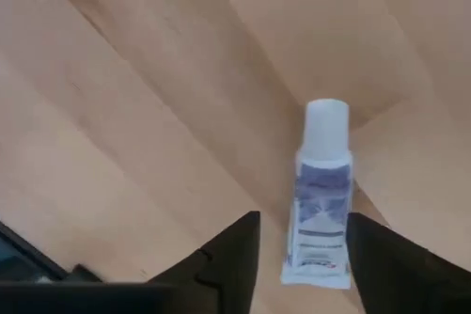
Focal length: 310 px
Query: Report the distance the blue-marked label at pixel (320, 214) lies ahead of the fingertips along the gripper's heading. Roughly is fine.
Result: roughly 2 cm
